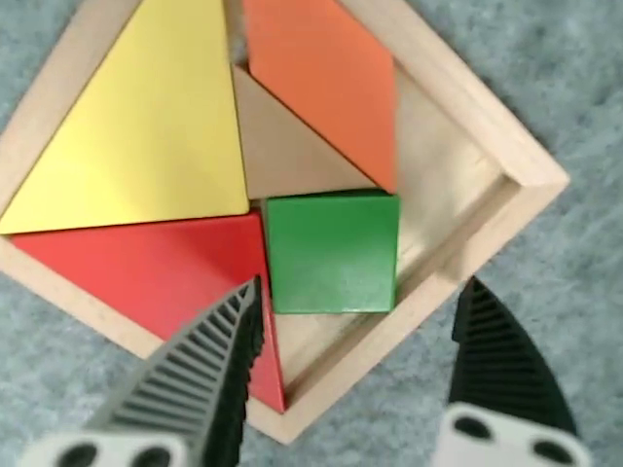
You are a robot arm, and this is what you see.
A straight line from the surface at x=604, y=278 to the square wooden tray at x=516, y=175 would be five centimetres long.
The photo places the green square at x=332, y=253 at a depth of twelve centimetres.
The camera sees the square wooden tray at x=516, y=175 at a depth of twelve centimetres.
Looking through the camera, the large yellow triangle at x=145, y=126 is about eleven centimetres away.
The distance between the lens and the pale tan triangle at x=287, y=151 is eleven centimetres.
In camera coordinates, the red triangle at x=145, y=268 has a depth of thirteen centimetres.
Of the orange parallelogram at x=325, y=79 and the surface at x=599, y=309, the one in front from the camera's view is the orange parallelogram at x=325, y=79.
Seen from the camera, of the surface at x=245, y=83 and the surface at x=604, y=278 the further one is the surface at x=604, y=278.
